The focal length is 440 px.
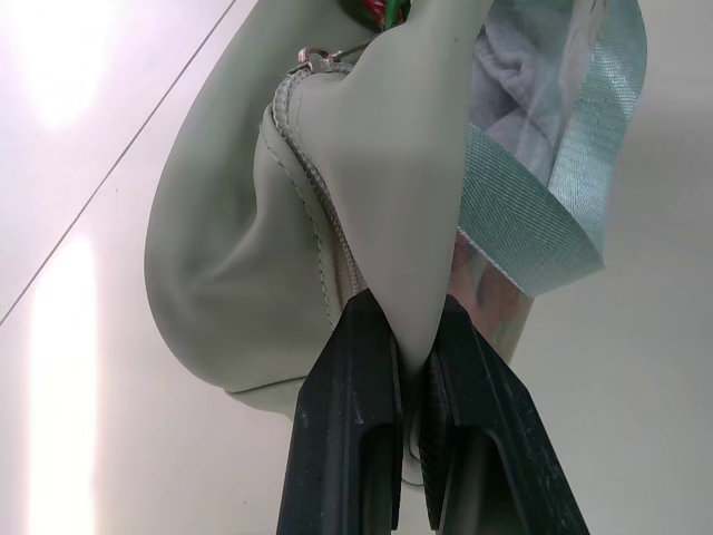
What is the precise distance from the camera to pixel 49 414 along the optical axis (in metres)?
0.243

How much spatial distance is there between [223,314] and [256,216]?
0.089 feet

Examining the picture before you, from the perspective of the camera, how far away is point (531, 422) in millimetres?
63

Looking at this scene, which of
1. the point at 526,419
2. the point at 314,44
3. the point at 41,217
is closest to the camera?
the point at 526,419

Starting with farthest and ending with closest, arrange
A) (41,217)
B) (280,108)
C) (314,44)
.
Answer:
1. (41,217)
2. (314,44)
3. (280,108)

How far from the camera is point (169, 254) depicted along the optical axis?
0.103 meters

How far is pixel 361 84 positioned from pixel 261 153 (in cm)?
2.5

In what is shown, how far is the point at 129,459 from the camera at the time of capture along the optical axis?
0.220 metres

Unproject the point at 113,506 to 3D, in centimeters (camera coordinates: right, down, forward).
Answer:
(-12.0, 11.6, 21.2)

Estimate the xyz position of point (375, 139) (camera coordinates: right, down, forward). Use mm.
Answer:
(3, -21, 72)

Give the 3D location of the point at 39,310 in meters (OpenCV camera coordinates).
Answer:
(-0.207, 0.027, 0.282)

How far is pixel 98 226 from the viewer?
30.2 cm

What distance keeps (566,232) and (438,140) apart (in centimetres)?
6.8

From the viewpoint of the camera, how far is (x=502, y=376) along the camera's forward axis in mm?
66

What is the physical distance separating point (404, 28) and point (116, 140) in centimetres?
32.9

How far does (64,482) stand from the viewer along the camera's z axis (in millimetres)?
223

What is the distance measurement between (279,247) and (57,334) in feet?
0.805

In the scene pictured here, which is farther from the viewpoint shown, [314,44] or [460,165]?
[314,44]

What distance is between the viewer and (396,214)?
70mm

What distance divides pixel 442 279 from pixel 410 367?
1.5cm

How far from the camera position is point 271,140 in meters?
0.087

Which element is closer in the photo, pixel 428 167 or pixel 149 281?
pixel 428 167

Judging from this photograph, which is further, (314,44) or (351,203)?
(314,44)
